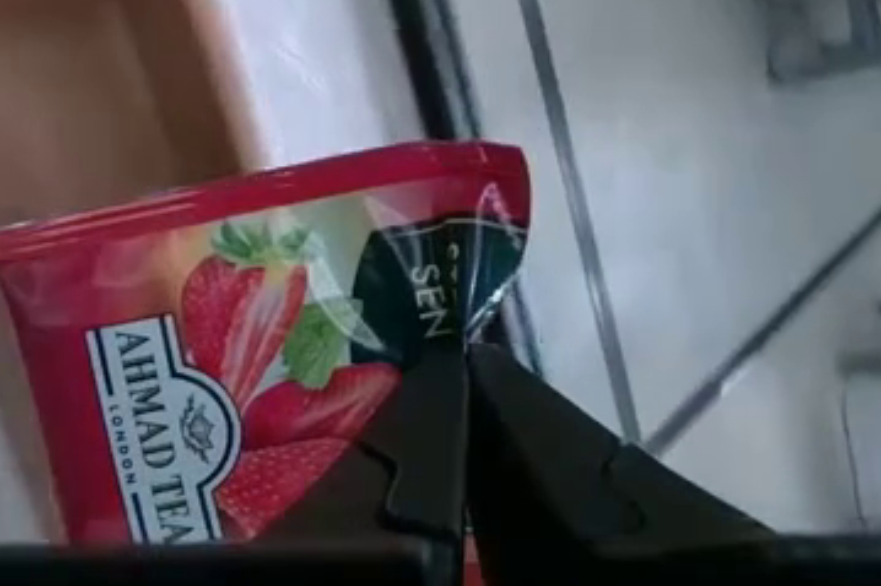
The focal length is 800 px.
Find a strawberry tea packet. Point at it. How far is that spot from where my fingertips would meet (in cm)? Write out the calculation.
Where the fingertips would meet: pixel (471, 374), depth ≈ 10.9 cm
Strawberry tea packet: pixel (231, 305), depth ≈ 11.2 cm
Ahead = object depth − fingertip depth = 11.2 − 10.9 = 0.3 cm
Right of the fingertips ≈ -3.3 cm
Down from the fingertips ≈ -0.9 cm
Straight-line distance = √(ahead² + right² + down²) = √(0.3² + (-3.3)² + (-0.9)²) = 3.4 cm
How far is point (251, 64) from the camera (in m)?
0.287
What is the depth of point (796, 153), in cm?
266.2
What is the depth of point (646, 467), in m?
0.070
